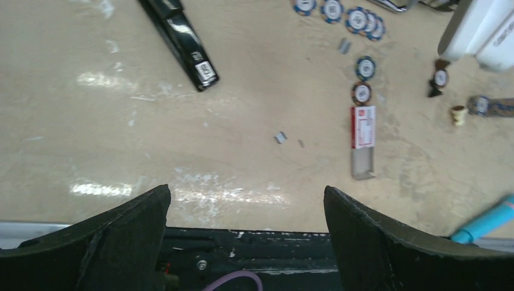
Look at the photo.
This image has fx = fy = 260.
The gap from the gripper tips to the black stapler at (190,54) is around 202 millimetres.
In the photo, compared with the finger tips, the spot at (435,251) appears lower.
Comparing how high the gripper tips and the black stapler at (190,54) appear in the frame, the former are lower.
